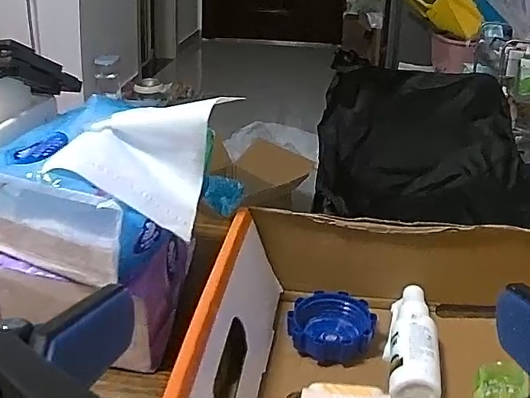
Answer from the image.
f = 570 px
Q1. Nudging the green bottle seen at (496, 392) so it sits further from the image's vertical centre line means moving it which way, right or left?
A1. right

Q2. Imagine arms parked at each side of the frame. Which arm, right or left, would need to stretch more to reach the open cardboard box seen at (473, 250)?
A2. left

Q3. Which way would a fan aimed from the white bottle seen at (415, 357) at the green bottle seen at (496, 392) push the air, left or right as seen by the camera?
A3. right

Q4. If tape were laid horizontally from the left edge of the picture, which would it reach only using more tape, the white bottle seen at (415, 357) or the blue ridged cap seen at (332, 323)?
A4. the white bottle

